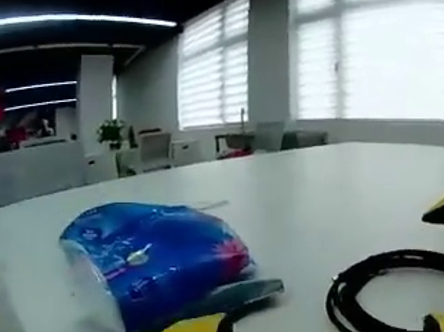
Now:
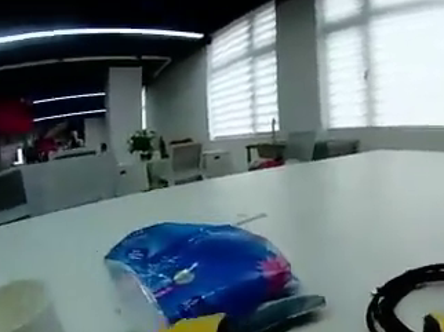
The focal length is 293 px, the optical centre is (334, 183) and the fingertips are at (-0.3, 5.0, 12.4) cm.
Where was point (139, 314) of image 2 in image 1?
[92, 297]
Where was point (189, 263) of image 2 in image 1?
[143, 244]
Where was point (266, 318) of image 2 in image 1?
[221, 303]
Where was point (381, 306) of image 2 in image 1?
[341, 293]
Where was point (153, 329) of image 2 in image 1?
[108, 313]
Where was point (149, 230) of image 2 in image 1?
[103, 210]
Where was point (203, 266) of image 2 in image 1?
[157, 247]
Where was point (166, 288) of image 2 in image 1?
[119, 269]
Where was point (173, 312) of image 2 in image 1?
[122, 292]
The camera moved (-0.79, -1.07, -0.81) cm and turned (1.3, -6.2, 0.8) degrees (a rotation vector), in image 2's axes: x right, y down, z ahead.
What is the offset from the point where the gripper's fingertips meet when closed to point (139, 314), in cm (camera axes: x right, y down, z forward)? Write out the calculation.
In image 1: (92, 297)
Lens distortion: large, but it mostly cancels out here
Corrected for the turn = (92, 297) rotated by (-1.3, 6.2, -0.8) degrees = (141, 299)
Disparity in y = 299 − 314 = -15 px
Pixels from centre = 299 − 183 = 116 px
Depth = (focal length × move down − pixels from centre × move ahead) / disparity = (293 × (-1.07) − 116 × (-0.81)) / (-15) = (-313.51 − (-93.96)) / (-15) = -219.55 / (-15) = 14.6 cm
Right of the camera ≈ -12.7 cm
Down from the camera ≈ 8.6 cm
Offset = (right, down, depth) − fingertips = (-12.7, 8.6, 14.6) − (-0.3, 5.0, 12.4) = (-12.4, 3.6, 2.2) cm
Between the fingers? no
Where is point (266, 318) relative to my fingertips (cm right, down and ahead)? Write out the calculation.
In image 1: (221, 303)
Lens distortion: large, but it mostly cancels out here
Corrected for the turn = (221, 303) rotated by (-1.3, 6.2, -0.8) degrees = (257, 308)
Disparity in y = 308 − 318 = -10 px
Pixels from centre = 308 − 183 = 125 px
Depth = (focal length × move down − pixels from centre × move ahead) / disparity = (293 × (-1.07) − 125 × (-0.81)) / (-10) = (-313.51 − (-101.25)) / (-10) = -212.26 / (-10) = 21.2 cm
Right of the camera ≈ -5.4 cm
Down from the camera ≈ 10.8 cm
Offset = (right, down, depth) − fingertips = (-5.4, 10.8, 21.2) − (-0.3, 5.0, 12.4) = (-5.1, 5.8, 8.8) cm
Between the fingers? no
